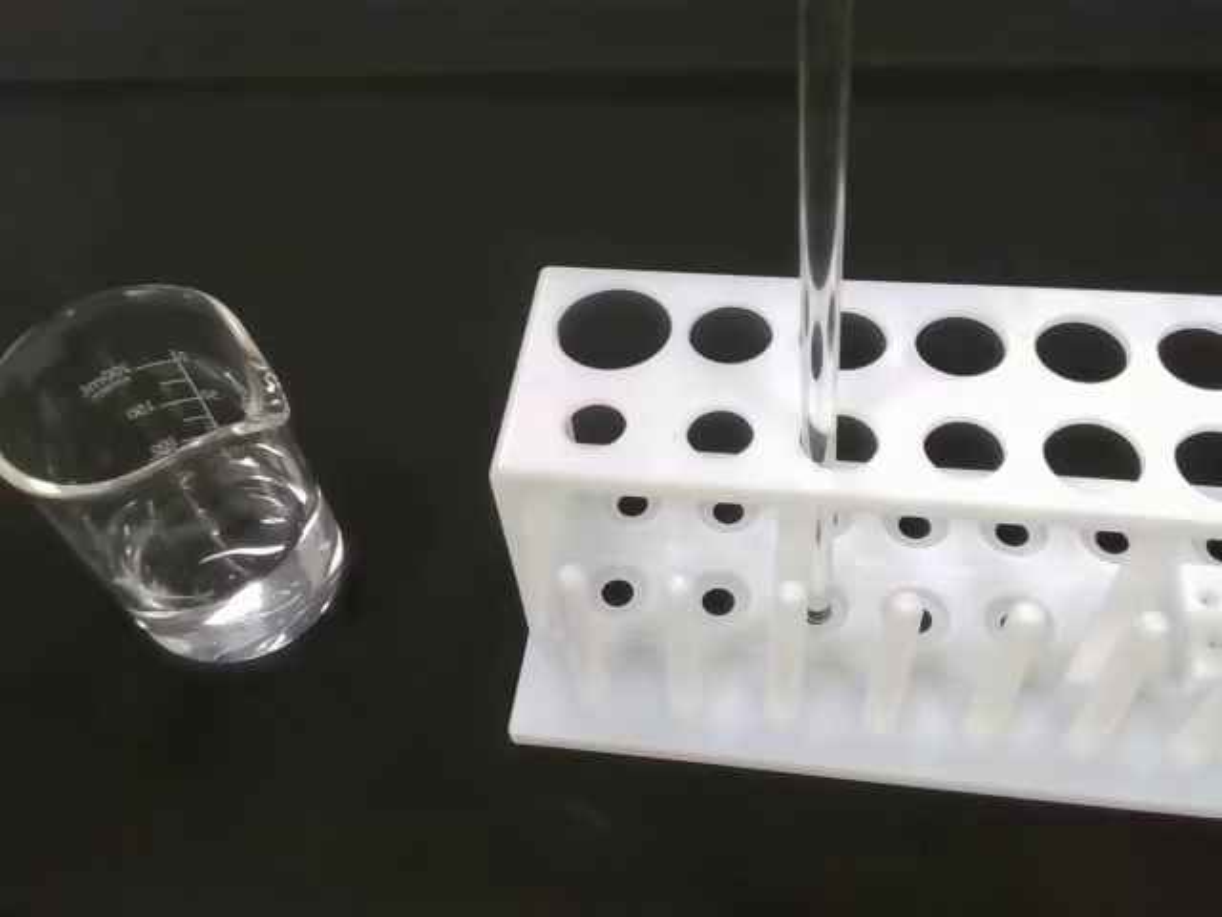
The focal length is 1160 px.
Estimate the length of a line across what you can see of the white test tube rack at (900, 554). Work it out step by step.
Physical span ~ 13.3 cm
Edges: (850, 779), (871, 280)
Apparent span = sqrt((871 - 850)**2 + (779 - 280)**2) = 499 px
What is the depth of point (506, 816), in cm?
31.6
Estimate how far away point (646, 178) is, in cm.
46.7
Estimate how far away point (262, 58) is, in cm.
53.3
